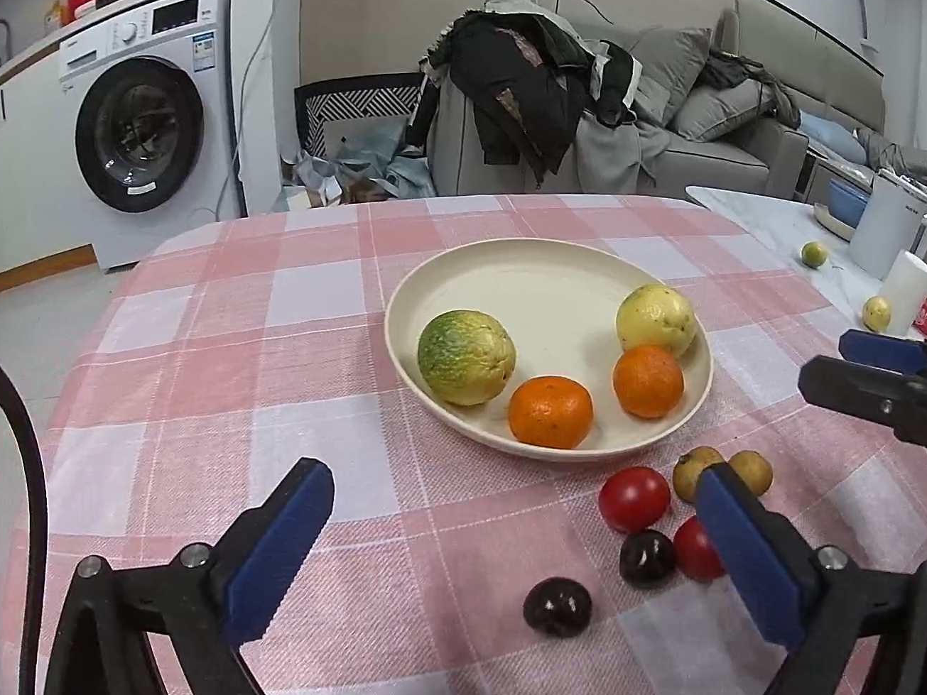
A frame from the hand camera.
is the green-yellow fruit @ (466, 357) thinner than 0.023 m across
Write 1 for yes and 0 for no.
0

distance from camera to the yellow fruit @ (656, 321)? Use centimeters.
It's about 23.2 cm away.

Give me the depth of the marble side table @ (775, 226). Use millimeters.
It's roughly 775 mm from the lens.

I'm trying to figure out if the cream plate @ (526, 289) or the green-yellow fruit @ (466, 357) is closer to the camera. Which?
It's the green-yellow fruit.

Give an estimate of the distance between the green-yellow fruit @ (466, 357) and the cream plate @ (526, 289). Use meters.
0.122 m or so.

